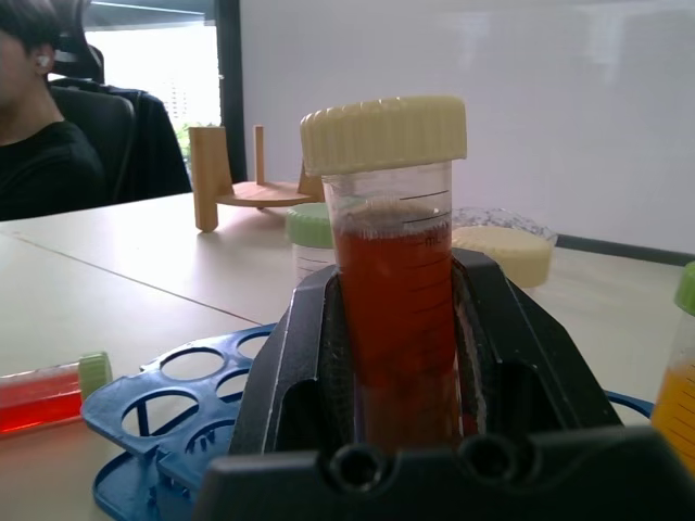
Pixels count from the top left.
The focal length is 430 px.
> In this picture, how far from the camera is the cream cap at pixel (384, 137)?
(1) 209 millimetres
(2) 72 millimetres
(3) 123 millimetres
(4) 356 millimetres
2
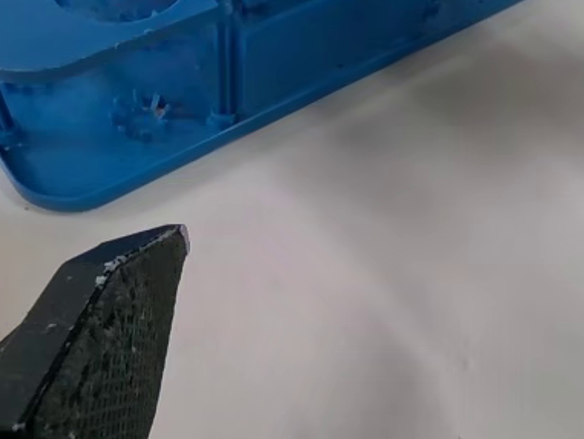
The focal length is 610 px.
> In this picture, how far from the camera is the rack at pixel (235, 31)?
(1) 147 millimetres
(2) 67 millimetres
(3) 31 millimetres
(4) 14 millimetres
1
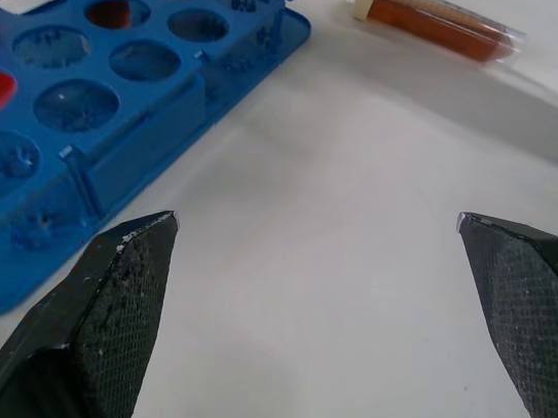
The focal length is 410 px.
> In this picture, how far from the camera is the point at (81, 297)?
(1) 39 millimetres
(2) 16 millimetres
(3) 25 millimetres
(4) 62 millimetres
4
